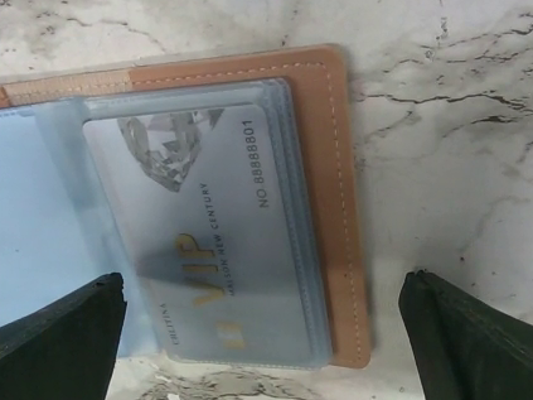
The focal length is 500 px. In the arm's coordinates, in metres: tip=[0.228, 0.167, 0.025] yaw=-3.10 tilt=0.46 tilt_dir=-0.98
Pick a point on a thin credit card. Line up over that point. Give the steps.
Thin credit card: pixel (206, 205)
Spot straight below the gripper: (268, 286)
Gap right in the picture ≈ -0.017 m
Gap up in the picture ≈ 0.026 m
Picture right, in the arm's axes = (cos(yaw), sin(yaw)) = (cos(-3.10), sin(-3.10)) = (-0.999, -0.042)
Picture up, in the arm's axes = (-sin(yaw), cos(yaw)) = (0.042, -0.999)
Move = gap right · picture right + gap up · picture up = -0.017 · (-0.999, -0.042) + 0.026 · (0.042, -0.999) = (0.018, -0.025) m
Goal = tip + move = (0.228, 0.167) + (0.018, -0.025) = (0.246, 0.142) m
Length of the move = √(0.018² + (-0.025)²) = 0.031 m
Lined up to begin with (within 0.02 m)? 0.031 ≥ 0.02, so no
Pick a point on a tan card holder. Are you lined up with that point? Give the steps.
Tan card holder: pixel (315, 73)
Spot straight below the gripper: (268, 286)
Gap right in the picture ≈ 0.013 m
Gap up in the picture ≈ 0.061 m
Picture right, in the arm's axes = (cos(yaw), sin(yaw)) = (cos(-3.10), sin(-3.10)) = (-0.999, -0.042)
Picture up, in the arm's axes = (-sin(yaw), cos(yaw)) = (0.042, -0.999)
Move = gap right · picture right + gap up · picture up = 0.013 · (-0.999, -0.042) + 0.061 · (0.042, -0.999) = (-0.010, -0.061) m
Goal = tip + move = (0.228, 0.167) + (-0.010, -0.061) = (0.218, 0.106) m
Length of the move = √((-0.010)² + (-0.061)²) = 0.062 m
Lined up (within 0.02 m)? 0.062 ≥ 0.02, so no
